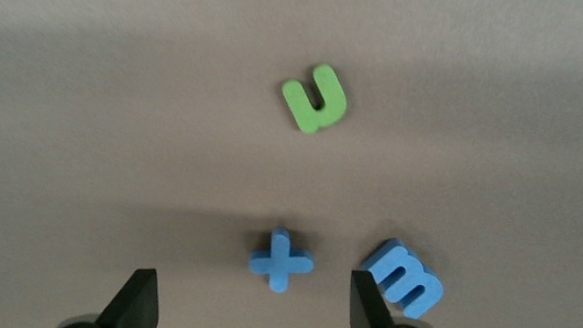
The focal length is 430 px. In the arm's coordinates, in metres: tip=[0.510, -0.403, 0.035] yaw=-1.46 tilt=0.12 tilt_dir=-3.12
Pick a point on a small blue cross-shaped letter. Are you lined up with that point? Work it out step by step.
Small blue cross-shaped letter: at (279, 262)
Where the gripper would land: (257, 261)
Gap right in the image ≈ 0.010 m
Gap up in the image ≈ 0.000 m
Image right, in the arm's axes = (cos(yaw), sin(yaw)) = (cos(-1.46), sin(-1.46)) = (0.111, -0.994)
Image up, in the arm's axes = (-sin(yaw), cos(yaw)) = (0.994, 0.111)
Move = gap right · image right + gap up · image up = 0.010 · (0.111, -0.994) + 0.000 · (0.994, 0.111) = (0.001, -0.010) m
Target = tip + move = (0.510, -0.403) + (0.001, -0.010) = (0.511, -0.413) m
Length of the move = √(0.001² + (-0.010)²) = 0.010 m
Lined up (within 0.02 m)? 0.010 < 0.02, so yes
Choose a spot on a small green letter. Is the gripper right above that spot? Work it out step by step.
Small green letter: at (311, 119)
Where the gripper would land: (257, 261)
Gap right in the image ≈ 0.026 m
Gap up in the image ≈ 0.067 m
Image right, in the arm's axes = (cos(yaw), sin(yaw)) = (cos(-1.46), sin(-1.46)) = (0.111, -0.994)
Image up, in the arm's axes = (-sin(yaw), cos(yaw)) = (0.994, 0.111)
Move = gap right · image right + gap up · image up = 0.026 · (0.111, -0.994) + 0.067 · (0.994, 0.111) = (0.069, -0.018) m
Target = tip + move = (0.510, -0.403) + (0.069, -0.018) = (0.579, -0.421) m
Length of the move = √(0.069² + (-0.018)²) = 0.071 m
Lined up (within 0.02 m)? 0.071 ≥ 0.02, so no
